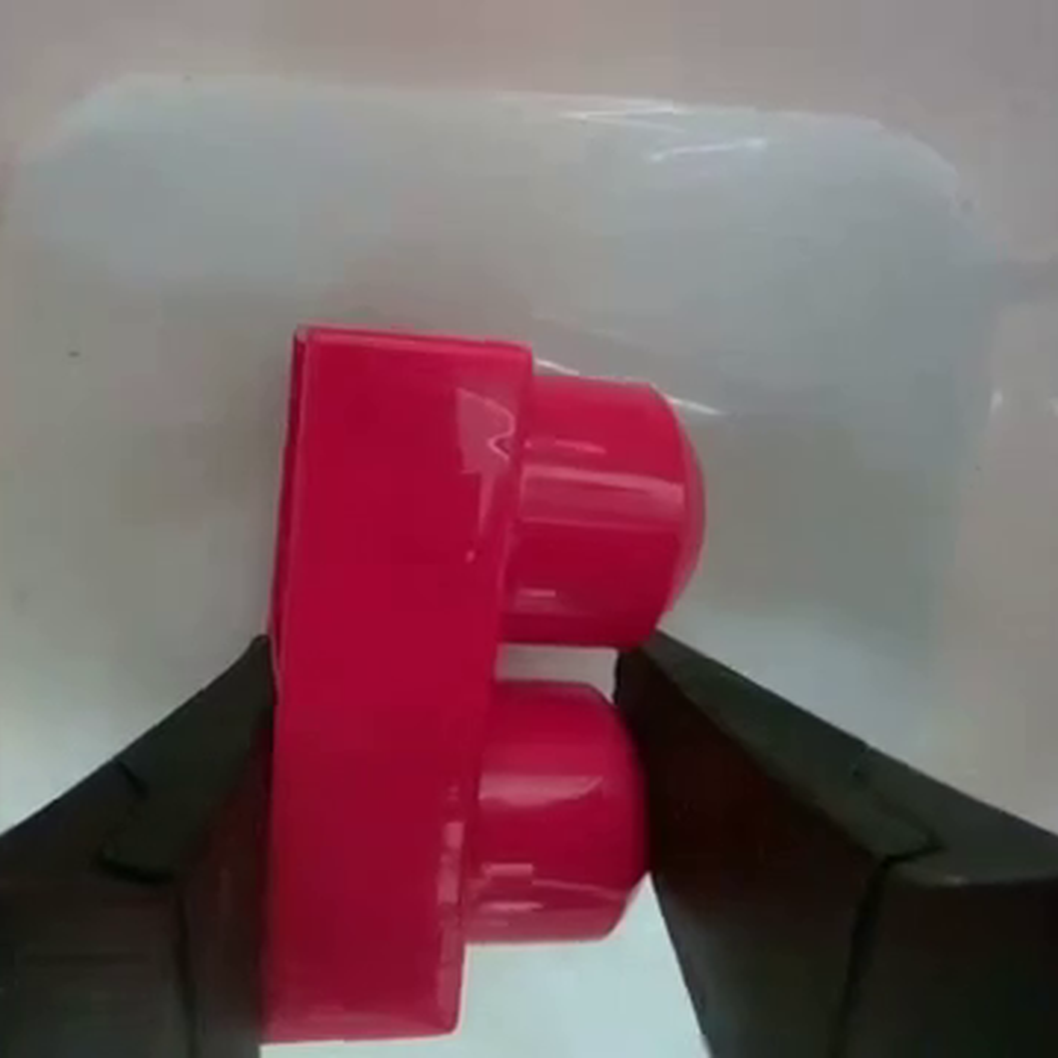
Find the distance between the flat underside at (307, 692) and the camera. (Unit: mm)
Looks like 83 mm.
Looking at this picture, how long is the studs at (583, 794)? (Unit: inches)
I'd put the studs at (583, 794) at 1.0 in.
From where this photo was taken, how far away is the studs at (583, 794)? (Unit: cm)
The camera is 9.0 cm from the studs at (583, 794).
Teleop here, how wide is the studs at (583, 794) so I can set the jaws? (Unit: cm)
Something like 1.6 cm.
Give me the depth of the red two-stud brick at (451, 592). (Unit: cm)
Depth: 8.4 cm.
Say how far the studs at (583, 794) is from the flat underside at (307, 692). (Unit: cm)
Best guess: 2.9 cm.
